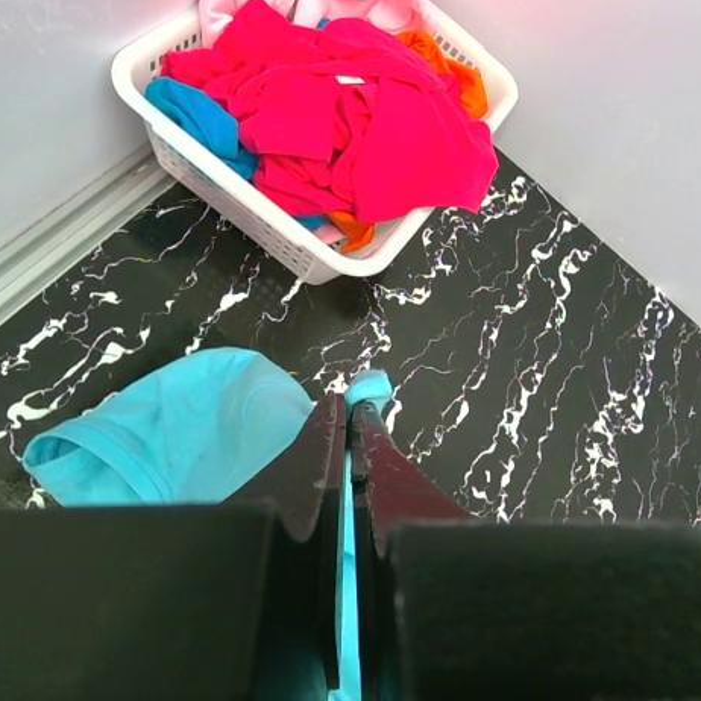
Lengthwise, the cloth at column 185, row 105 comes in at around 9.7 cm.
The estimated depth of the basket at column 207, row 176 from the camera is 47.7 cm.
